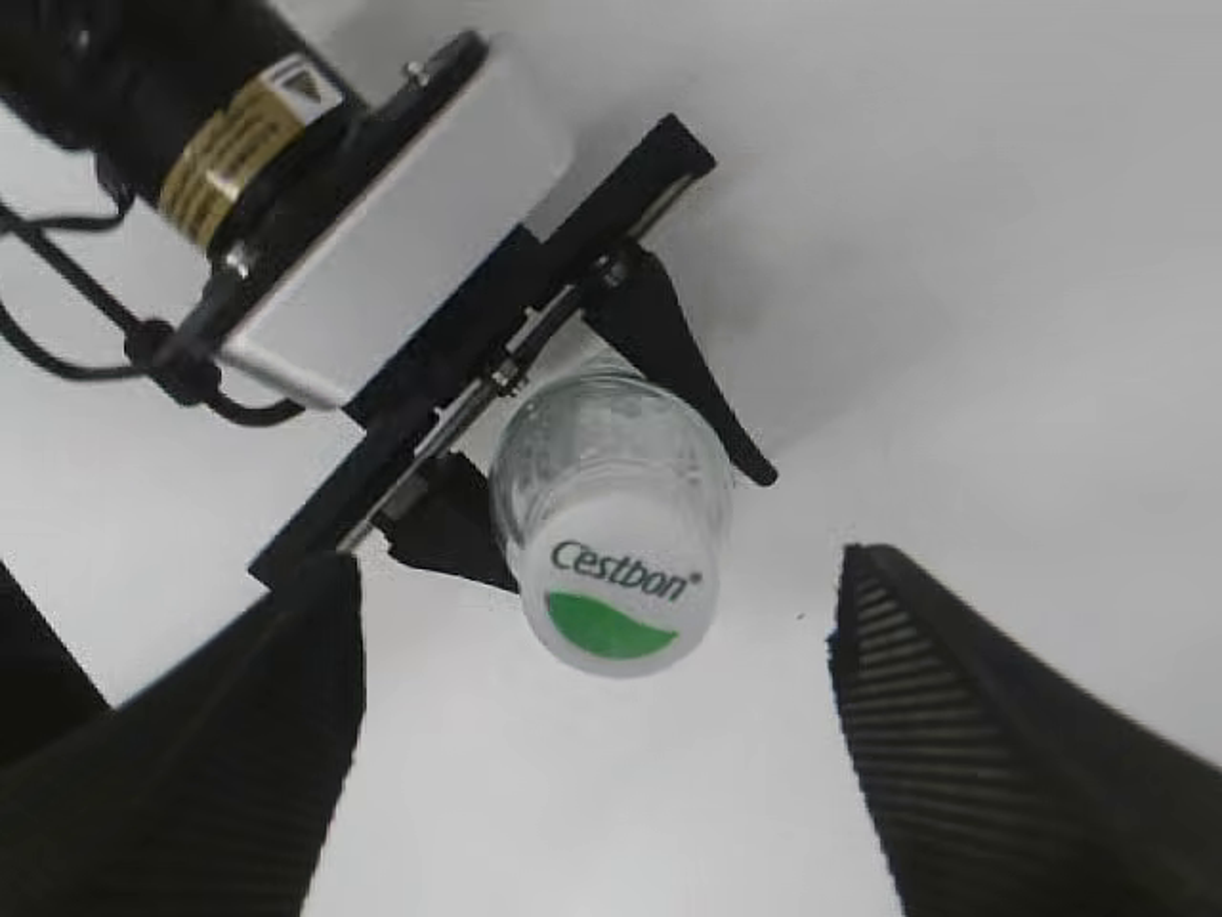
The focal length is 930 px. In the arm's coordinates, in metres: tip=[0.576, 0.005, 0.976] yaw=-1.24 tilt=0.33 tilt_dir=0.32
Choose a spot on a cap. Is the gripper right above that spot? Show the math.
Cap: pixel (625, 593)
Spot straight below the gripper: (603, 575)
Gap right in the image ≈ 0.003 m
Gap up in the image ≈ -0.003 m
Image right, in the arm's axes = (cos(yaw), sin(yaw)) = (cos(-1.24), sin(-1.24)) = (0.325, -0.946)
Image up, in the arm's axes = (-sin(yaw), cos(yaw)) = (0.946, 0.325)
Move = gap right × image right + gap up × image up = 0.003 × (0.325, -0.946) + (-0.003) × (0.946, 0.325) = (-0.002, -0.004) m
New position = tip + move = (0.576, 0.005) + (-0.002, -0.004) = (0.574, 0.001) m
Length of the move = √((-0.002)² + (-0.004)²) = 0.004 m
Lined up (within 0.02 m)? 0.004 < 0.02, so yes
